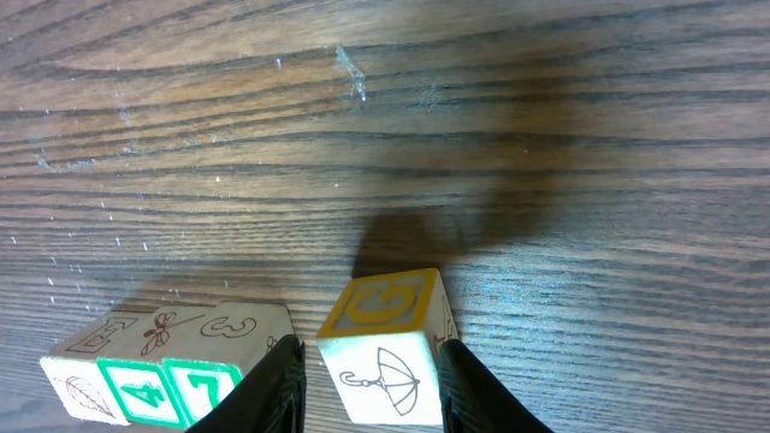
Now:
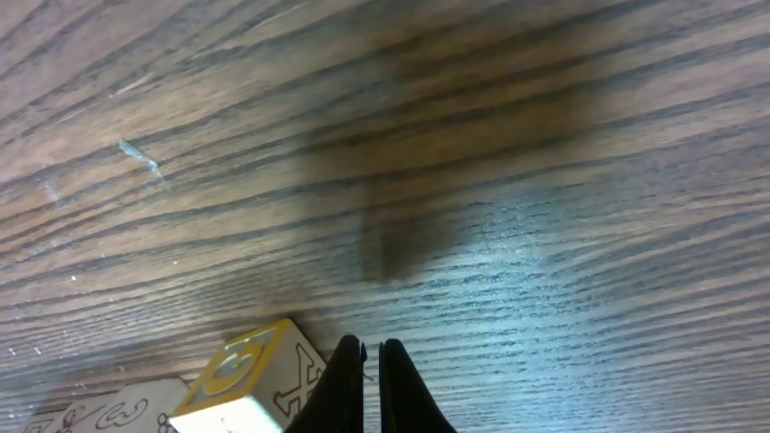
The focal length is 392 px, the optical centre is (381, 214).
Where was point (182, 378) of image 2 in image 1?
[287, 307]
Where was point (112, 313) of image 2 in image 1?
[243, 224]
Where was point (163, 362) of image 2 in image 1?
[273, 286]
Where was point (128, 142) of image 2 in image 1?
[344, 48]
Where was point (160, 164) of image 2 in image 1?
[369, 78]
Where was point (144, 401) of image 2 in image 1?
[252, 320]
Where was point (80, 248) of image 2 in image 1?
[238, 149]
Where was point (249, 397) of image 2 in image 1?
[420, 333]
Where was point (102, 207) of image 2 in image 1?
[283, 111]
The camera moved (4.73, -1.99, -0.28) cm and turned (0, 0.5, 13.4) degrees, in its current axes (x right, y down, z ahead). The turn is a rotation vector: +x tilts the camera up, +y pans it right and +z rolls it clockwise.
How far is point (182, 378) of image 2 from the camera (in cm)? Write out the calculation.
In image 1: (287, 307)
Lens distortion: small
Without the rotation = (287, 307) rotated by (0, -0.5, -13.4) degrees = (308, 327)
Disparity in x = 308 - 182 = 126 px
Pixels from centre = 308 - 381 = -73 px
Depth = (focal length × move right - pixels from centre × move ahead) / disparity = (392 × 4.73 - (-73) × (-0.28)) / 126 = (1854.16 - 20.44) / 126 = 1833.72 / 126 = 14.6 cm
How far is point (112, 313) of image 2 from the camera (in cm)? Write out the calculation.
In image 1: (243, 224)
Lens distortion: small
Without the rotation = (243, 224) rotated by (0, -0.5, -13.4) degrees = (245, 256)
Disparity in x = 245 - 112 = 133 px
Pixels from centre = 245 - 381 = -136 px
Depth = (focal length × move right - pixels from centre × move ahead) / disparity = (392 × 4.73 - (-136) × (-0.28)) / 133 = (1854.16 - 38.08) / 133 = 1816.08 / 133 = 13.7 cm
